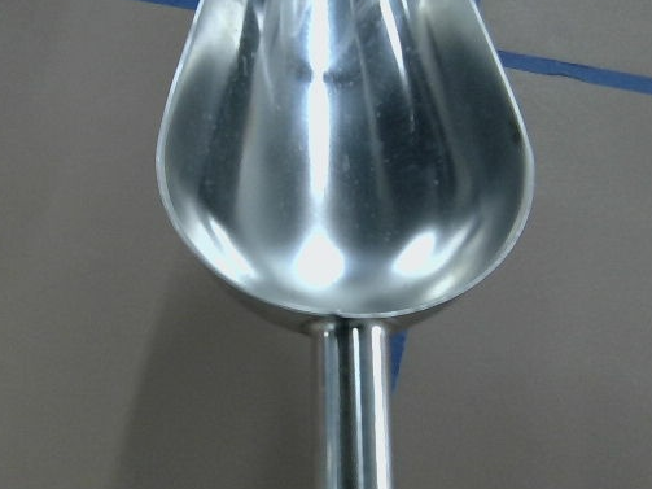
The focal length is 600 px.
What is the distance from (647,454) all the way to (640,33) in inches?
8.82

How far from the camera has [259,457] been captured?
28.0 cm

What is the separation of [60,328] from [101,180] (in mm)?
82

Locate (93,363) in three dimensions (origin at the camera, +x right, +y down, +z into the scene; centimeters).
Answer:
(-11.6, 6.0, 29.3)

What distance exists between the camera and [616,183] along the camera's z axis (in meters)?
0.32

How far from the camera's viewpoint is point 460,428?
0.28 meters

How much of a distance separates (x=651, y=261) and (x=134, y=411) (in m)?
0.27

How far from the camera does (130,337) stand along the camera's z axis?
29.7 centimetres

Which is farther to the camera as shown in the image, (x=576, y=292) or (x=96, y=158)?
(x=96, y=158)

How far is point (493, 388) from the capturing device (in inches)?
11.32

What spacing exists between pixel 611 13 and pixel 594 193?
4.32 inches

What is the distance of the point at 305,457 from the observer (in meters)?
0.28

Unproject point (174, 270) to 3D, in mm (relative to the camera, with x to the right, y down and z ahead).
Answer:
(-79, 13, 307)

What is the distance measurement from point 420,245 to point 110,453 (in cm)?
18.8

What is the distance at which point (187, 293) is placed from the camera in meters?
0.30

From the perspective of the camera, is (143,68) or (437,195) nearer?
(437,195)

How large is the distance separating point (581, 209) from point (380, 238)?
163mm

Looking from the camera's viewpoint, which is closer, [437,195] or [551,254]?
[437,195]

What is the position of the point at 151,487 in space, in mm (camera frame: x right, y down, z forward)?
(-83, 115, 276)

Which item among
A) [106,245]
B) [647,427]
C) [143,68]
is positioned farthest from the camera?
[143,68]

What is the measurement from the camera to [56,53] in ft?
1.13

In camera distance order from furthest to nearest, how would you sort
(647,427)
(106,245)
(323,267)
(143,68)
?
(143,68) > (106,245) > (647,427) > (323,267)

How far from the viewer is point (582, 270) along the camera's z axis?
0.996ft
